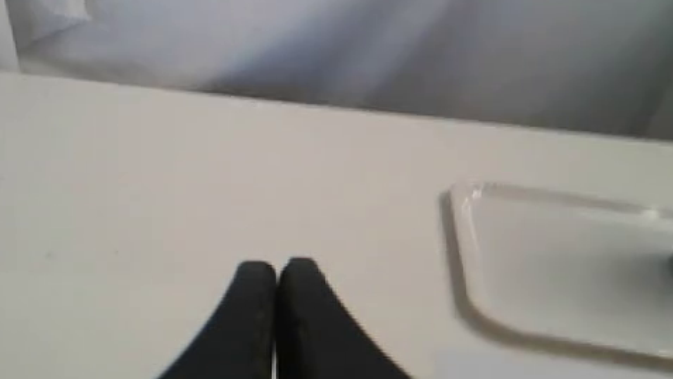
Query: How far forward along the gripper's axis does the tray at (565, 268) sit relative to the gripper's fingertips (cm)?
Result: 33.8
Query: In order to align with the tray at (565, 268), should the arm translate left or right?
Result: right
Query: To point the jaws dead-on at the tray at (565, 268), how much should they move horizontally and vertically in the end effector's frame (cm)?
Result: right 20.7 and down 18.1
